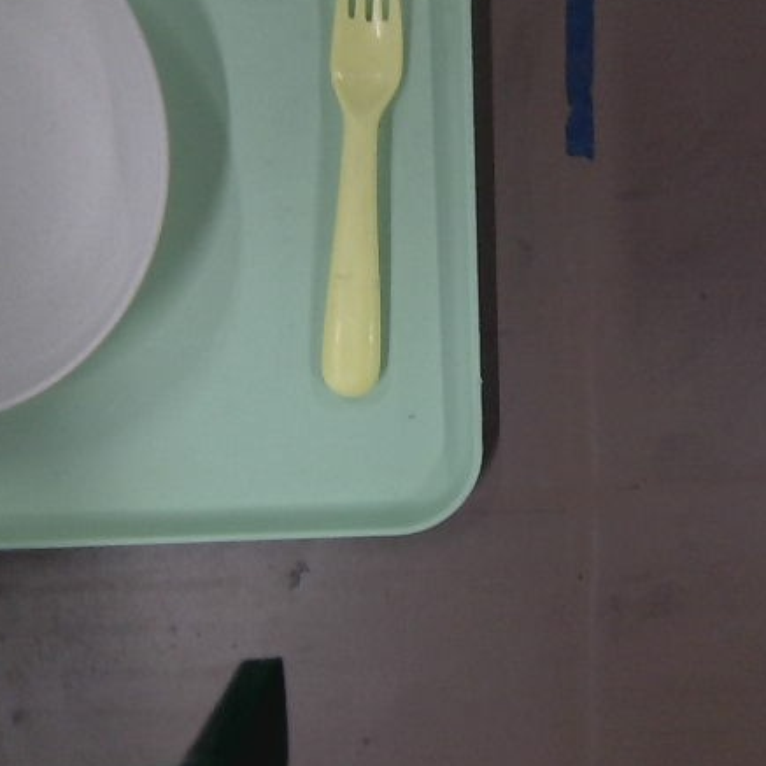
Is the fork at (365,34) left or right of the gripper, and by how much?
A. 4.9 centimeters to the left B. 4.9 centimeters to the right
A
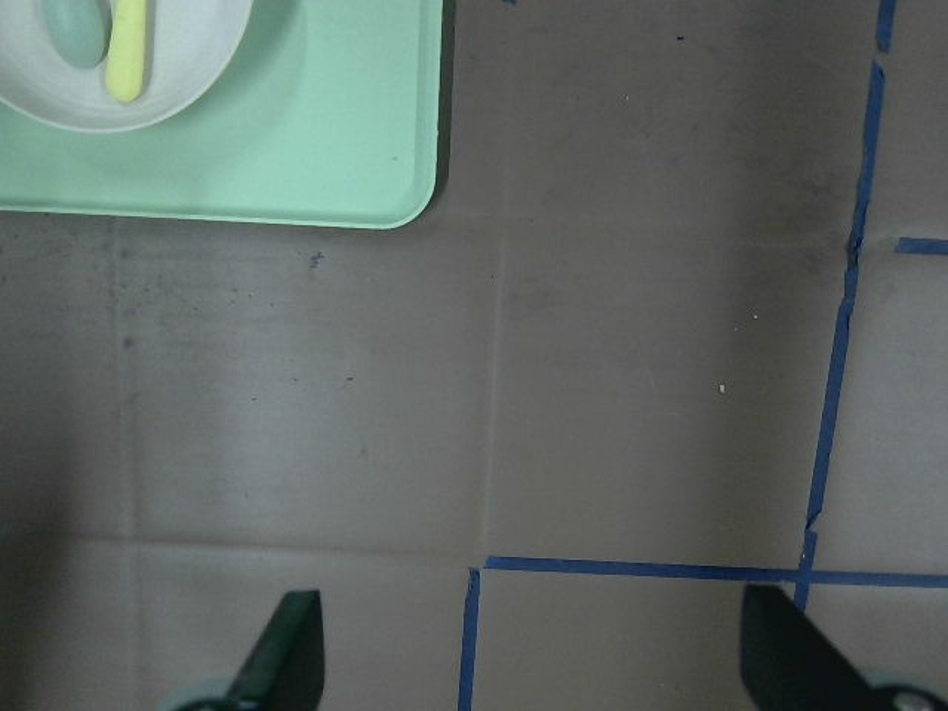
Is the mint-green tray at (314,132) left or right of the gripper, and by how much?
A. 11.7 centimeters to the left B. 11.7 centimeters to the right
A
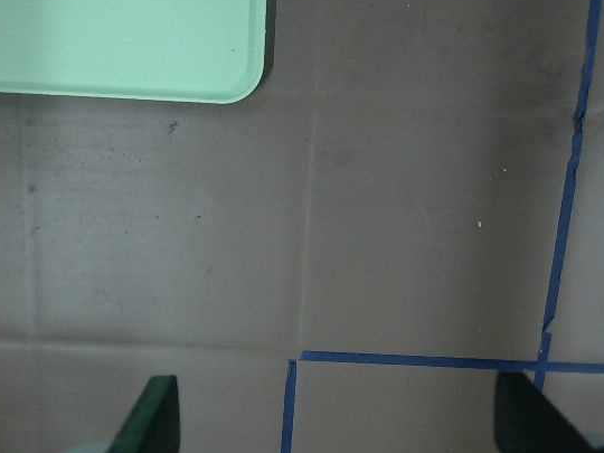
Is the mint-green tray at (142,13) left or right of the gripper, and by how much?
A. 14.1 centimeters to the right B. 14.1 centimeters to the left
B
